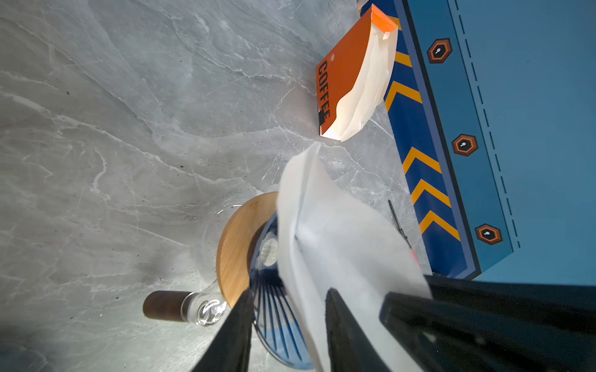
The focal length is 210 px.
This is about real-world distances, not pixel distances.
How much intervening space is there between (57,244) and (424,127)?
65.2 centimetres

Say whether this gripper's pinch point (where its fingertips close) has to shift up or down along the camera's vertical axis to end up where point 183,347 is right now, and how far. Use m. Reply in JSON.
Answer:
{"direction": "down", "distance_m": 0.121}

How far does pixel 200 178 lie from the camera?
0.855 feet

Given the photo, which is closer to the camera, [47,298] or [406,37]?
[47,298]

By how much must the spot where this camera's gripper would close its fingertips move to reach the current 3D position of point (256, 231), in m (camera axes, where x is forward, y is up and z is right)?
(0.070, 0.015, -0.026)

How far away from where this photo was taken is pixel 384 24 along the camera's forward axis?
0.934 ft

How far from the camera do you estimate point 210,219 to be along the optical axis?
0.261m

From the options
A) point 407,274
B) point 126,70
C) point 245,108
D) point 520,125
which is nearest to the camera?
point 407,274

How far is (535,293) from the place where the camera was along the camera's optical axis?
78 millimetres

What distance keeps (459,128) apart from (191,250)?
0.562 meters

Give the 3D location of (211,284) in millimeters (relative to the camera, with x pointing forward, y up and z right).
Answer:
(255, -117, -96)

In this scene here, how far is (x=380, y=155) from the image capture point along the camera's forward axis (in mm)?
463

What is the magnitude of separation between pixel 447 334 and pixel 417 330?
11mm

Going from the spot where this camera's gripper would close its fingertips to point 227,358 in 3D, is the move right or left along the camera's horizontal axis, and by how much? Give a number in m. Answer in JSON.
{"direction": "left", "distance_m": 0.017}

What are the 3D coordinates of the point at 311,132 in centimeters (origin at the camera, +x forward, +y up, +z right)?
(36.6, 8.1, 3.7)

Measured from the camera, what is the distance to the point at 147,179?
0.232m

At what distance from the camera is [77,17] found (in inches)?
8.48

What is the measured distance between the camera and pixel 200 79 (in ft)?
0.903

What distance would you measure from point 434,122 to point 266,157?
42.5cm

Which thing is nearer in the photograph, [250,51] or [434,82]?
[250,51]

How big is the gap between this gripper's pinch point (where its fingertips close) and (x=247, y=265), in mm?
71

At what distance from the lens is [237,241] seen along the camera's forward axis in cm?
15.6

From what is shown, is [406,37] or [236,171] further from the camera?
[406,37]

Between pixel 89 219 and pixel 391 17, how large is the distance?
66.3 cm

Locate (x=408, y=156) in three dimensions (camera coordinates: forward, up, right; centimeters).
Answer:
(56.1, 6.3, 31.6)

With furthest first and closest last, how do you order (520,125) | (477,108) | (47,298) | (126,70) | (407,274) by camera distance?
(477,108)
(520,125)
(126,70)
(47,298)
(407,274)

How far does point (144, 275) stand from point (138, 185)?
90 mm
